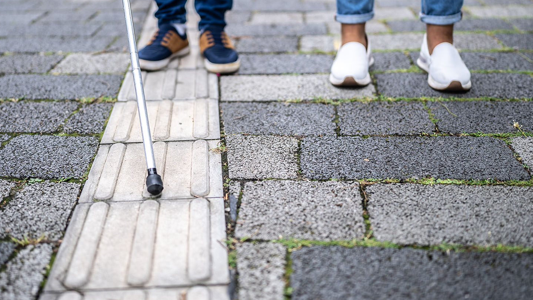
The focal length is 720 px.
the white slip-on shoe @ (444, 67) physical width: 0.11 m
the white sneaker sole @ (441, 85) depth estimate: 1.81 m
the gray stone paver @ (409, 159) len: 0.47 m
